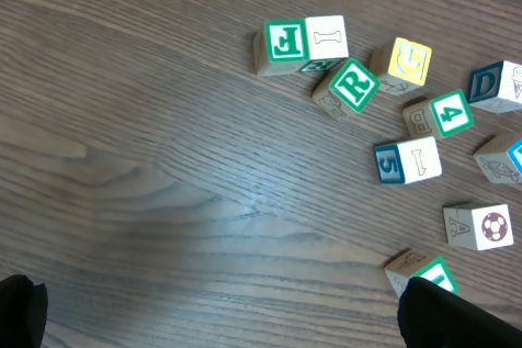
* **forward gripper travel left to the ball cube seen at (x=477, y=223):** 145 millimetres
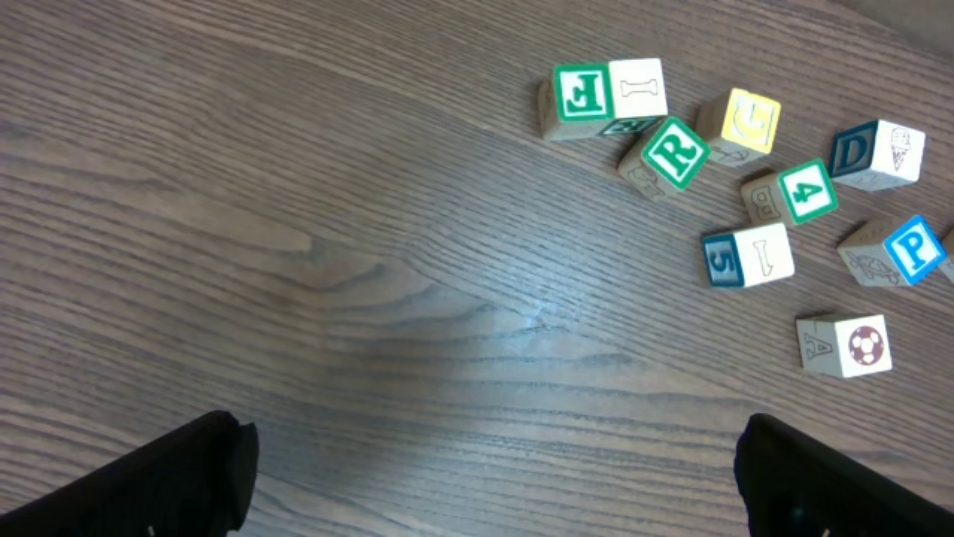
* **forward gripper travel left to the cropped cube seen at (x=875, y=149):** 200 millimetres
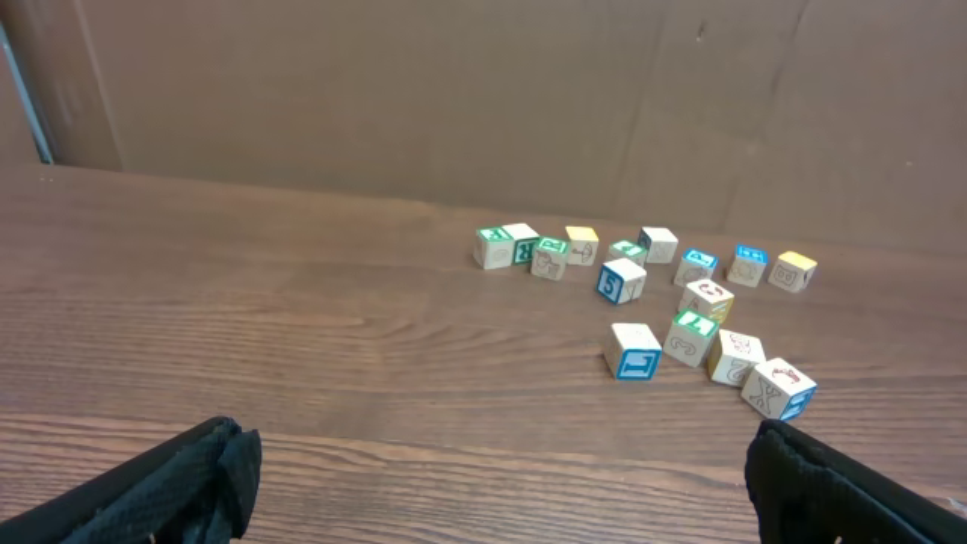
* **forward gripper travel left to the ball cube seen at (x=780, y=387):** 195 millimetres
